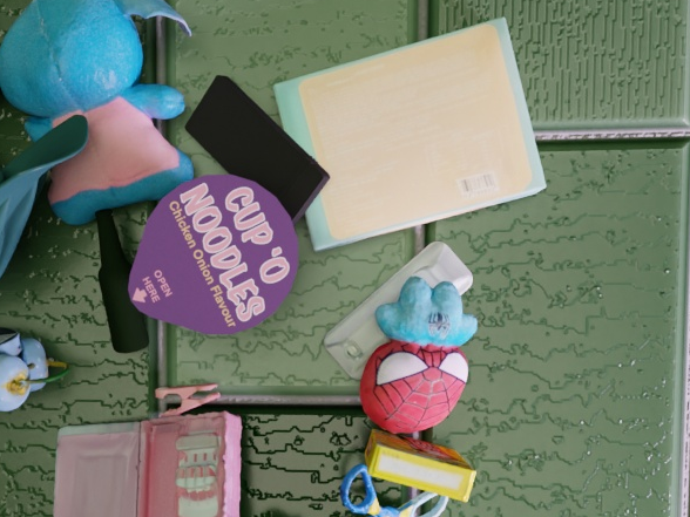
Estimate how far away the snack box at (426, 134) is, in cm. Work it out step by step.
Edges: (283, 129), (517, 67)
True size ≈ 20.0 cm
Apparent size = √((517 − 283)² + (129 − 67)²) = 242 px
Focal length ≈ 1080 px
Distance = focal length × true size ÷ apparent size = 1080 × 20.0 ÷ 242 = 89.3 cm
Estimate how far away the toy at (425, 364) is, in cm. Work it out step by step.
Edges: (439, 282), (403, 434)
True size ≈ 12.9 cm
Apparent size = √((439 − 403)² + (434 − 282)²) = 156 px
Distance = focal length × true size ÷ apparent size = 1080 × 12.9 ÷ 156 = 89.3 cm
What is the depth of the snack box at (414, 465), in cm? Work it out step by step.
Edges: (365, 449), (475, 480)
True size ≈ 9.0 cm
Apparent size = √((475 − 365)² + (480 − 449)²) = 114 px
Distance = focal length × true size ÷ apparent size = 1080 × 9.0 ÷ 114 = 85.3 cm
